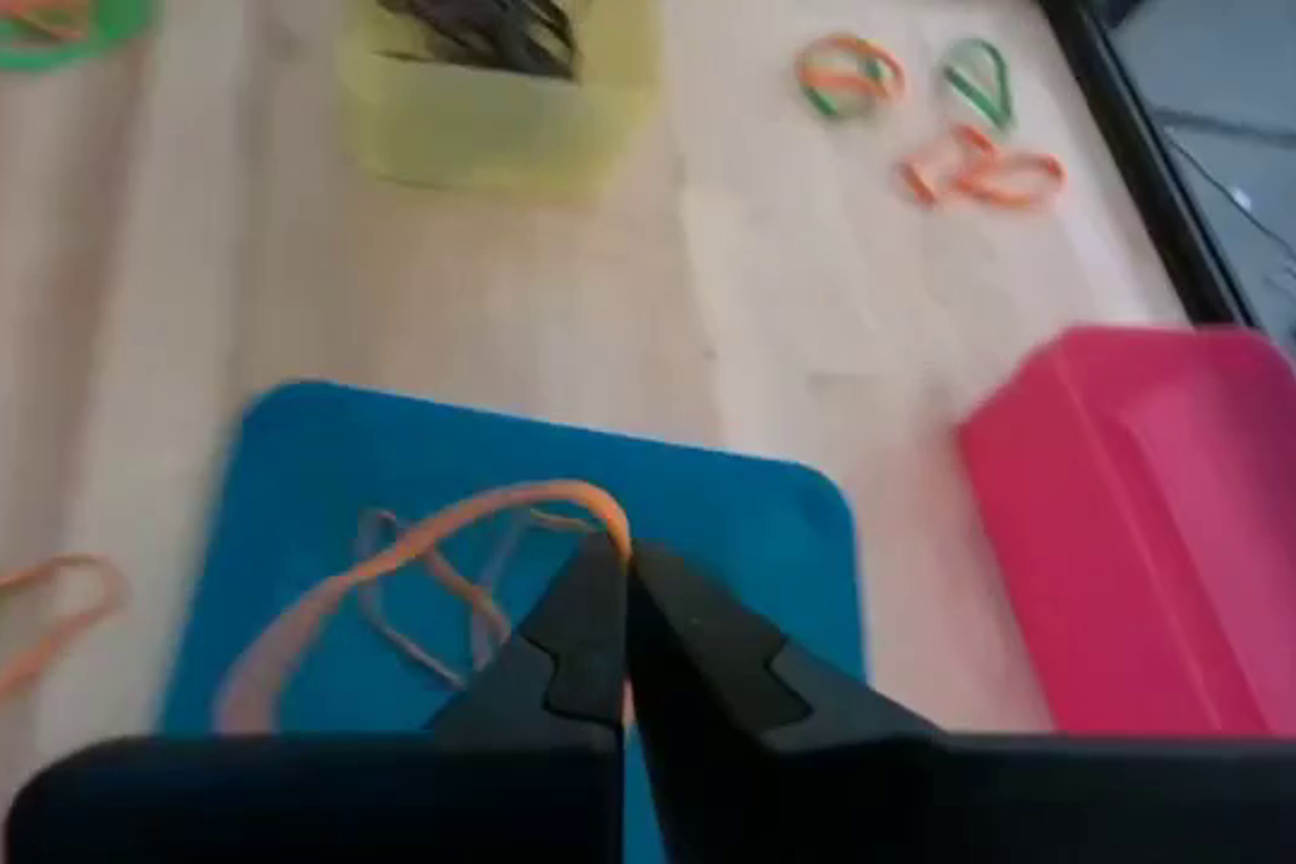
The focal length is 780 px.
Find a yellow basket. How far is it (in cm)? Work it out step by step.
Pixel: (498, 102)
Endpoints: (346, 99), (651, 99)
Apparent span = 651 - 346 = 305 px
Physical span: about 11.8 cm
Depth = focal length * physical span / apparent span = 780 * 11.8 / 305 = 30.2 cm
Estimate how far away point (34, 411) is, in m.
0.256
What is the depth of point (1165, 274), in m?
0.443
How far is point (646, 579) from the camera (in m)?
0.090
